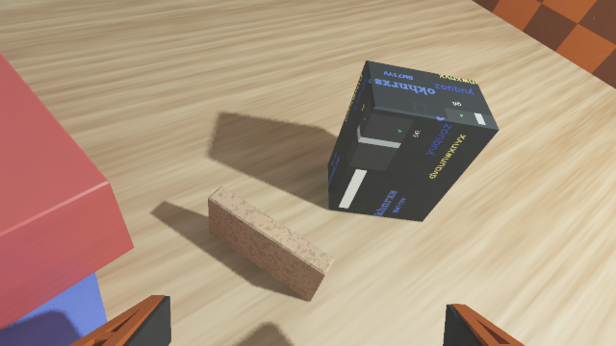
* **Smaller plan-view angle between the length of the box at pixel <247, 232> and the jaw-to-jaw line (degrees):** 30
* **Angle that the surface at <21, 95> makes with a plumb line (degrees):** 90
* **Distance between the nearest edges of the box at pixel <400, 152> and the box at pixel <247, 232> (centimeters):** 4.2
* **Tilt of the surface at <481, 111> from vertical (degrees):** 90
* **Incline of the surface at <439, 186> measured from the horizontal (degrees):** 90
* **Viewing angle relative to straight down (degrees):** 41
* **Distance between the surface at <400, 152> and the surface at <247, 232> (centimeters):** 7.8
